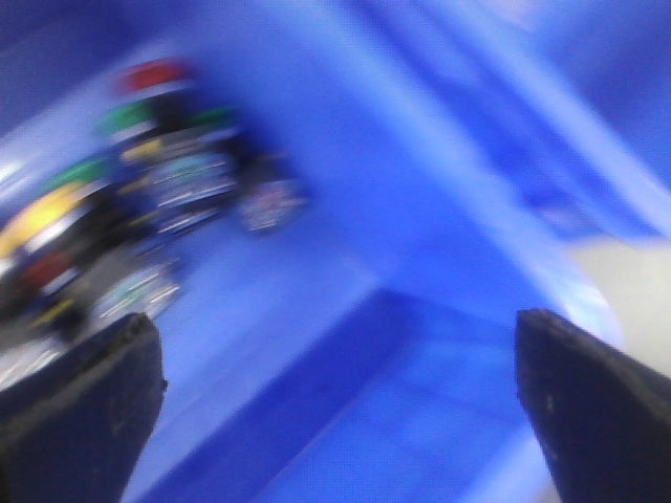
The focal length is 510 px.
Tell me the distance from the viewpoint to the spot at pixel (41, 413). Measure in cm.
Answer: It's roughly 6.9 cm from the lens.
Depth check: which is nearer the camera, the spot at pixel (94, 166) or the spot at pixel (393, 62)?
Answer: That would be the spot at pixel (393, 62).
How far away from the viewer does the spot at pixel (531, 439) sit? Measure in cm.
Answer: I'd say 18.9 cm.
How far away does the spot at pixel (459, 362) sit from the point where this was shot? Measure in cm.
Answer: It's about 26.6 cm away.
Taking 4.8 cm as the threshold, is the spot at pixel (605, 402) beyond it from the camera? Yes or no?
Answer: yes
